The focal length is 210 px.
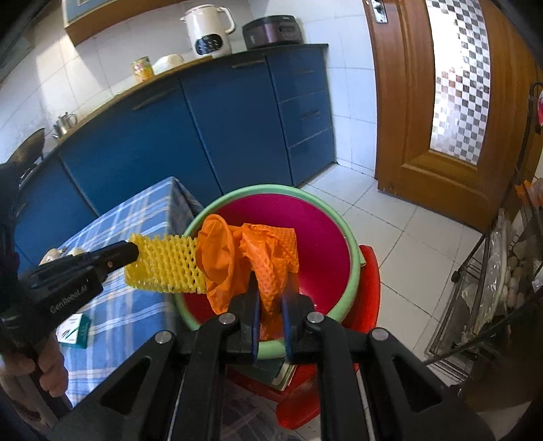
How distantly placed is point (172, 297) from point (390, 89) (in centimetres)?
97.1

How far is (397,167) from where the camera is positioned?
848 mm

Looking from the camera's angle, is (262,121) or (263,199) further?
(262,121)

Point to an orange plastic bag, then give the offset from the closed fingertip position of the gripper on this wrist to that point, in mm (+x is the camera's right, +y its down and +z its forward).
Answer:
(258, 254), offset (-7, -21, -24)

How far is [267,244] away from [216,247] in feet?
0.109

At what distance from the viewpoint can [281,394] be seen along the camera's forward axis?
31.3 cm

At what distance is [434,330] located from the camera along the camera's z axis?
0.494 meters

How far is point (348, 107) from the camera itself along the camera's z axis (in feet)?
3.140

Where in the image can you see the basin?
(352, 257)

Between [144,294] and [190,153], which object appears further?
[190,153]

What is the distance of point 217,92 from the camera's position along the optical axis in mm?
630

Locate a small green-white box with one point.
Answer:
(73,332)

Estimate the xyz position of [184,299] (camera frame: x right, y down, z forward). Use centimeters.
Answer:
(-10.4, 9.0, 22.6)

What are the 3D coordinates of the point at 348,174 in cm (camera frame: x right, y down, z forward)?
(48.2, -30.6, 119.7)

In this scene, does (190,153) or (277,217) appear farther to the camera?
(190,153)

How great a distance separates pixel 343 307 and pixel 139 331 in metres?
0.223

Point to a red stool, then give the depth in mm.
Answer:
(369, 288), 228 mm

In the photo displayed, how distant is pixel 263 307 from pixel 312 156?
1131 mm

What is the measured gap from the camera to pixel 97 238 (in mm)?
338

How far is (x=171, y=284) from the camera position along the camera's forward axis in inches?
6.52

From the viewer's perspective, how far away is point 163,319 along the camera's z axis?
18.7 cm

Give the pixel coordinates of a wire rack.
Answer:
(491, 271)
